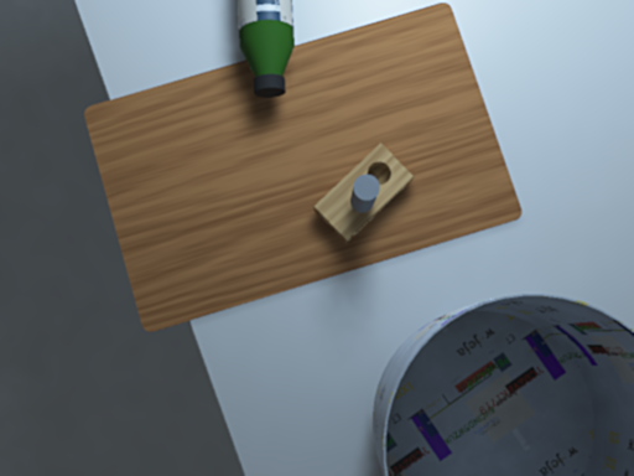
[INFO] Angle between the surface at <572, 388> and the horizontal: 0 deg
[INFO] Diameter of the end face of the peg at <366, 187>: 0.9 inches
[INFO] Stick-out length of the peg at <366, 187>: 2.5 inches
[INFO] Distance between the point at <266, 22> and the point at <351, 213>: 7.5 inches
